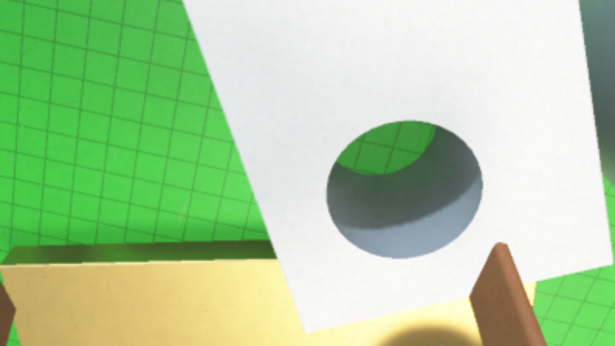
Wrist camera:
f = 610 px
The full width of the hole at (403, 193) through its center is 3.5 cm.
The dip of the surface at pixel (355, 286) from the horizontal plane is 0 degrees.
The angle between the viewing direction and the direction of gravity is 25 degrees.
